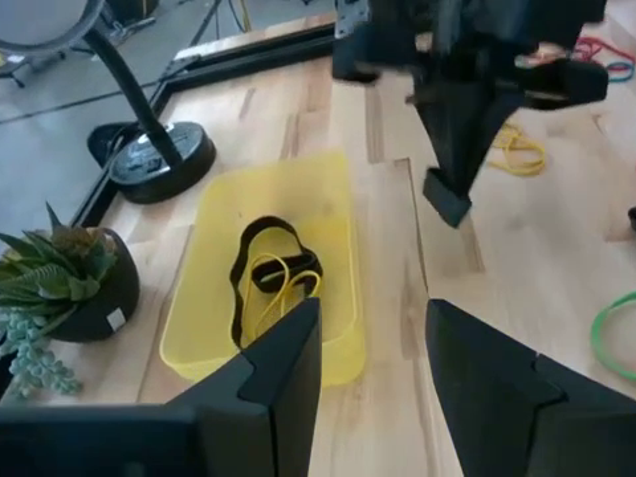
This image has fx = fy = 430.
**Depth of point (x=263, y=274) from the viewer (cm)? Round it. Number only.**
35

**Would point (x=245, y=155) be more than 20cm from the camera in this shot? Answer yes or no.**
Yes

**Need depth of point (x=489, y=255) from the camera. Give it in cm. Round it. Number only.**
33

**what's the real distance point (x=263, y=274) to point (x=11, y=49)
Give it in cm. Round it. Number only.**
27

